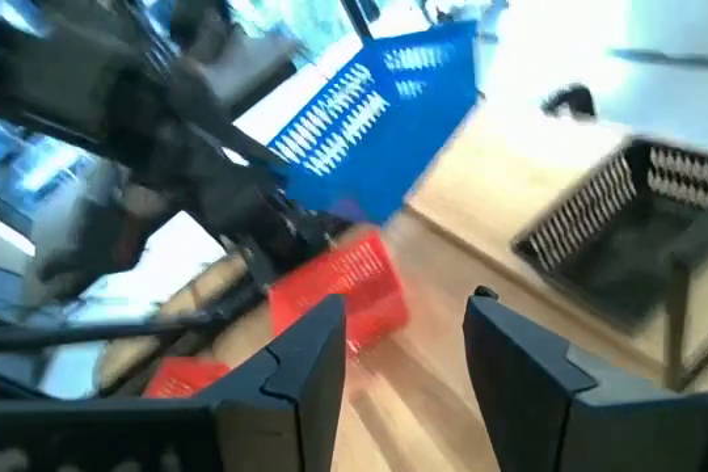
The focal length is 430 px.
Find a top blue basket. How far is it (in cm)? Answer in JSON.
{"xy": [390, 83], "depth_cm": 33.5}
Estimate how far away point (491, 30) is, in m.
2.86
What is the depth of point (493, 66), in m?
2.56
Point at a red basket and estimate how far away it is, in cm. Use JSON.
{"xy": [352, 270], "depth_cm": 51.4}
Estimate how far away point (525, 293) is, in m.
0.43
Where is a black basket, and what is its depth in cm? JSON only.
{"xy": [640, 211], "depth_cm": 37.5}
